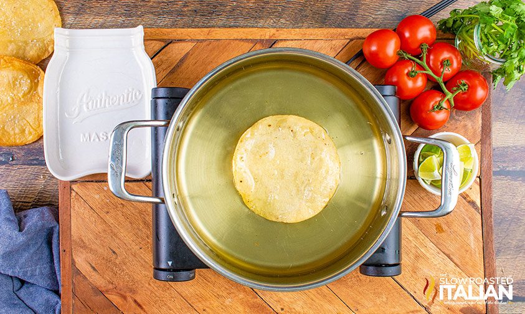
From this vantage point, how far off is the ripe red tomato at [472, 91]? From the viewpoint of this photo, the ripe red tomato at [472, 91] is 73.5 centimetres away.
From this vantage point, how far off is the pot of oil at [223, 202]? From the viewpoint of this photo, the pot of oil at [223, 202] is 69.7 centimetres away.
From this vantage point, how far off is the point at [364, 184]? From the viewpoint of this photo, the point at [364, 184] is 69.9 centimetres away.
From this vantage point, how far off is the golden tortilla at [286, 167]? From the viewpoint of this photo, the golden tortilla at [286, 167] is 68.7 centimetres away.
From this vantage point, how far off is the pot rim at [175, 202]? From the viewpoint of this photo, the pot rim at [175, 202] is 66.6 centimetres away.
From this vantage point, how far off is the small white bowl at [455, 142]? From the viewpoint of this photo, the small white bowl at [455, 142] is 75.1 centimetres away.
